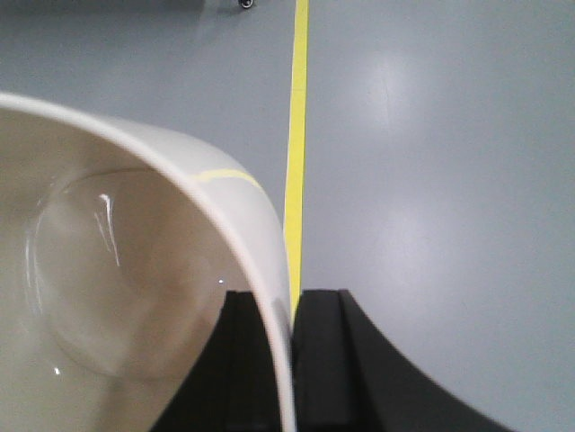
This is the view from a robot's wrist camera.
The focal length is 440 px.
**Question:** Locate the white bin and estimate the distance from the camera (m). Format: JSON
**Answer:** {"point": [109, 298], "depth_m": 0.20}

